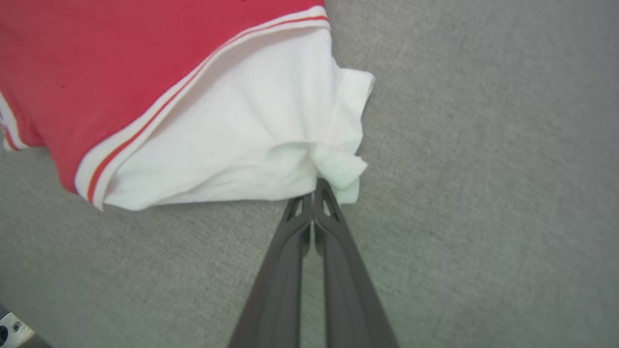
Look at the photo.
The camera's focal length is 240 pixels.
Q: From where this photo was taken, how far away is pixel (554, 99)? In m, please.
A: 0.150 meters.
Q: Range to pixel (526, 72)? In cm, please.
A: 15.4 centimeters.
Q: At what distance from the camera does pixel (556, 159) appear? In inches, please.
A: 5.5 inches.
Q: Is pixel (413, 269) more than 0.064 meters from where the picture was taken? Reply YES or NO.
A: YES.
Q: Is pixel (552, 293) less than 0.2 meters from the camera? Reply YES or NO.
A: YES.
